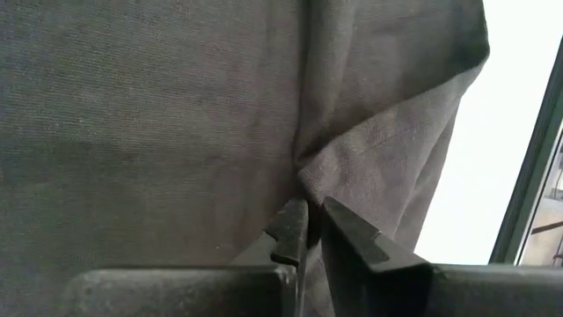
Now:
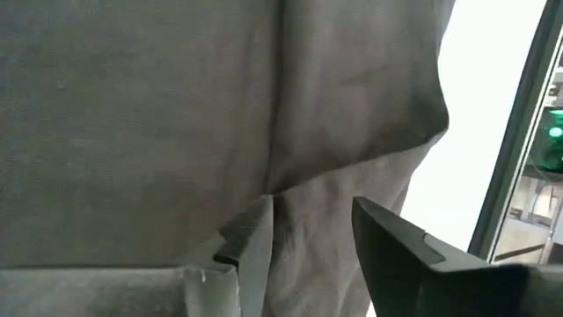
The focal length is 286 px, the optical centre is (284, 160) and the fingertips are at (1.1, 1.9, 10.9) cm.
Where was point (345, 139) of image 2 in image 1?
[378, 93]
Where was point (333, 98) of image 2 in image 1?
[365, 48]
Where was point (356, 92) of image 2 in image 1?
[392, 42]
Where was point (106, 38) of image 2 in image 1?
out of view
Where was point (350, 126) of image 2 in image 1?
[383, 79]
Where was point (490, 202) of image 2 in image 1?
[523, 183]
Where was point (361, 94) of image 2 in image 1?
[397, 44]
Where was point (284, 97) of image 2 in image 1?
[315, 42]
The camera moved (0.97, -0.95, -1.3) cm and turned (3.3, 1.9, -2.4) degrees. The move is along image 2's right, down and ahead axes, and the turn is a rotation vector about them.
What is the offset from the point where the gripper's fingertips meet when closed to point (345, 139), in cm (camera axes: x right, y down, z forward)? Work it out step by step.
In image 1: (378, 93)
Lens distortion: small
Without the rotation = (378, 93) rotated by (-3.3, -1.9, 2.4) degrees = (369, 114)
Disparity in y = 114 - 139 = -25 px
Pixels from centre = 114 - 160 = -46 px
Depth = (focal length * move down - pixels from centre * move ahead) / disparity = (286 * (-0.95) - (-46) * (-1.3)) / (-25) = (-271.7 - 59.8) / (-25) = -331.5 / (-25) = 13.3 cm
Right of the camera = (x - centre x) * depth / focal length = (345 - 284) * 13.3 / 286 = 2.8 cm
Down from the camera = (y - centre y) * depth / focal length = (139 - 160) * 13.3 / 286 = -1.0 cm
From the fingertips = (right, down, depth) - fingertips = (2.8, -1.0, 13.3) - (1.1, 1.9, 10.9) = (1.7, -2.9, 2.4) cm
Would the fingertips close on that exact spot? no
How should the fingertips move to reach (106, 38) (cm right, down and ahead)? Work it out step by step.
In image 1: out of view, so can't triangulate
Depth by eye ≈ 9.1 cm
Right of the camera = (x - centre x) * depth / focal length = (106 - 284) * 9.1 / 286 = -5.7 cm
Down from the camera = (y - centre y) * depth / focal length = (38 - 160) * 9.1 / 286 = -3.9 cm
From the fingertips = (right, down, depth) - fingertips = (-5.7, -3.9, 9.1) - (1.1, 1.9, 10.9) = (-6.8, -5.8, -1.8) cm
Would the fingertips close on that exact spot? no
